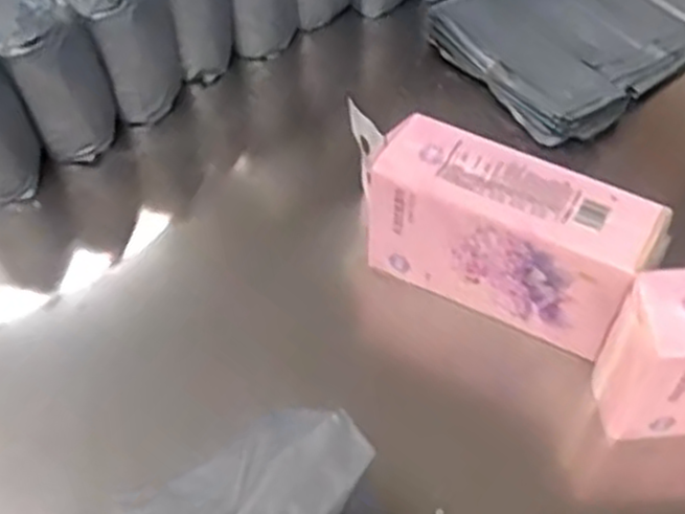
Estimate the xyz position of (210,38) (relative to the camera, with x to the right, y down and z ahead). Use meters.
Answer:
(-0.149, -0.245, 0.993)

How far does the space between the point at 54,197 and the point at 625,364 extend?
0.614 m

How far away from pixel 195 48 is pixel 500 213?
46.4 cm

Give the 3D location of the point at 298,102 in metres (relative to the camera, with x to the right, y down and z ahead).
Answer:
(-0.057, -0.204, 1.148)

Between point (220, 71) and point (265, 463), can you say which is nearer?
point (265, 463)

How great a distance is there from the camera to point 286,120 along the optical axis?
1153mm

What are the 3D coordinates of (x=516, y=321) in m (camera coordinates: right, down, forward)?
(0.165, 0.063, 0.752)

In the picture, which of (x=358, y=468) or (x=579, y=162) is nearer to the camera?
(x=358, y=468)

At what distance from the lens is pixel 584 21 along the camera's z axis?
1.088 m

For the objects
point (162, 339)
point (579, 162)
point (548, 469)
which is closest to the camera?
point (548, 469)

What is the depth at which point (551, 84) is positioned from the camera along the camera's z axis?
97.0 centimetres

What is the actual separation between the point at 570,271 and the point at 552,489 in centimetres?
22.7

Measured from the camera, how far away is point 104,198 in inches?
37.19

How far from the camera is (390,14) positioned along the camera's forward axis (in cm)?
114.4

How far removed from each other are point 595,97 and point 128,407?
633 millimetres

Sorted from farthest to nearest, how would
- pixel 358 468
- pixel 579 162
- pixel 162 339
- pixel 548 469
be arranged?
1. pixel 579 162
2. pixel 162 339
3. pixel 548 469
4. pixel 358 468

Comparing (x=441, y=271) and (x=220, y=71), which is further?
(x=220, y=71)

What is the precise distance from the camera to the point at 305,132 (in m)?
1.175

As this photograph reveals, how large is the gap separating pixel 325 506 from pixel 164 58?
600 millimetres

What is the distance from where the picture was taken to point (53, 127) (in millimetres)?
858

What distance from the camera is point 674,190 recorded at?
97.5cm

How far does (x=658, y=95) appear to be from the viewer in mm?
1028

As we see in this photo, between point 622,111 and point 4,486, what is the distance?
76.9 centimetres
